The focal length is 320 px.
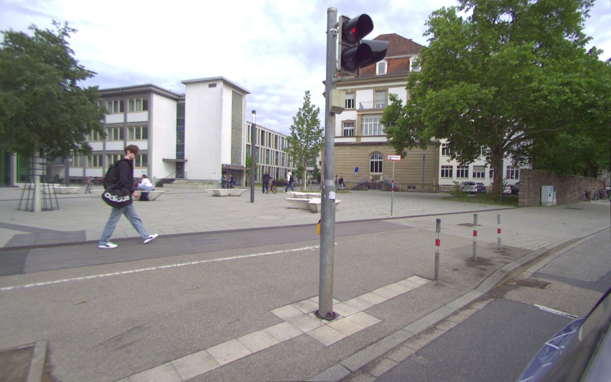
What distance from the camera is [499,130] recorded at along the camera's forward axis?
24823mm

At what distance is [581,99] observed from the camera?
56.2ft

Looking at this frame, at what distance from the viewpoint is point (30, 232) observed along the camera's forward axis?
22.5 feet

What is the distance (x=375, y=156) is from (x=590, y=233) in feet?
101

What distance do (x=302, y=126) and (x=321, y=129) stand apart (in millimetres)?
1841

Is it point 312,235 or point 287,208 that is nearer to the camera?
point 312,235

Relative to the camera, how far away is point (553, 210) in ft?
57.3

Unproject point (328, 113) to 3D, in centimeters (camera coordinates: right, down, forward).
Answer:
(30, -78, 346)

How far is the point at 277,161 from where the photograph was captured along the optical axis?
79.8 meters

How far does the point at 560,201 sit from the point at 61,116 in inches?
1230

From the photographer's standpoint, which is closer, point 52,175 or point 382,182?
point 52,175

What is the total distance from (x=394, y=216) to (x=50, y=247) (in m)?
10.3

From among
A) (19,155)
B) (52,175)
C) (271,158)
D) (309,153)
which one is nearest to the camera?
(19,155)

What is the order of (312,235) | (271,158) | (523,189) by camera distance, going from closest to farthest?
(312,235) → (523,189) → (271,158)

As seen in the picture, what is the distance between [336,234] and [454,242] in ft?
9.25

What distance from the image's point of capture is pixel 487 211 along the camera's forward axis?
1514 centimetres

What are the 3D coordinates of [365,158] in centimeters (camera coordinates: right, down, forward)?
(818, -354, 4056)

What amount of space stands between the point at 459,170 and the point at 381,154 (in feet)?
78.4

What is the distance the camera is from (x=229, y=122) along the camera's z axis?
4024cm

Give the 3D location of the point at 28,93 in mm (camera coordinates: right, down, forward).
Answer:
(-7864, -2606, 9091)

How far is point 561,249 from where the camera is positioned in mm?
7630

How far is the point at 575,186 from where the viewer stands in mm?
26798

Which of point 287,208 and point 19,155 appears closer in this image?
point 19,155
